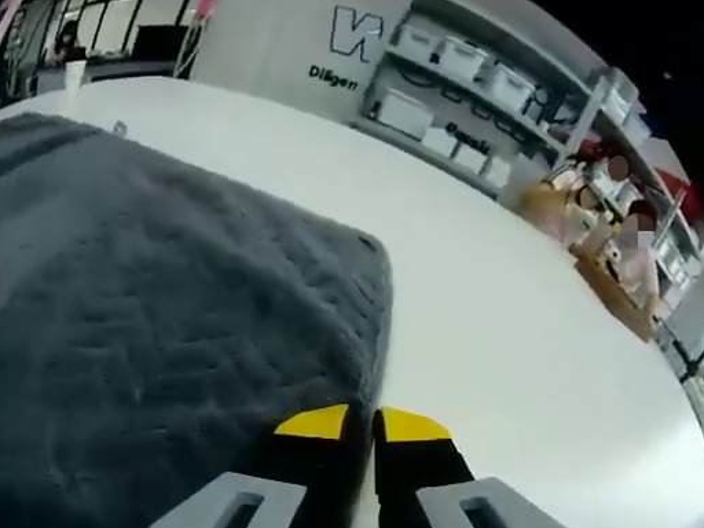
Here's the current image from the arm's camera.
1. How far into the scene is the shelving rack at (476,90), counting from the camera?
153.4 cm
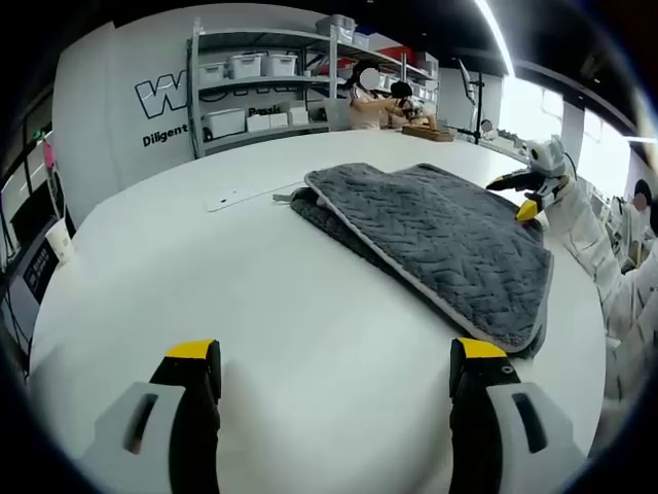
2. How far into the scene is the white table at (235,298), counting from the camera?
16.7 cm
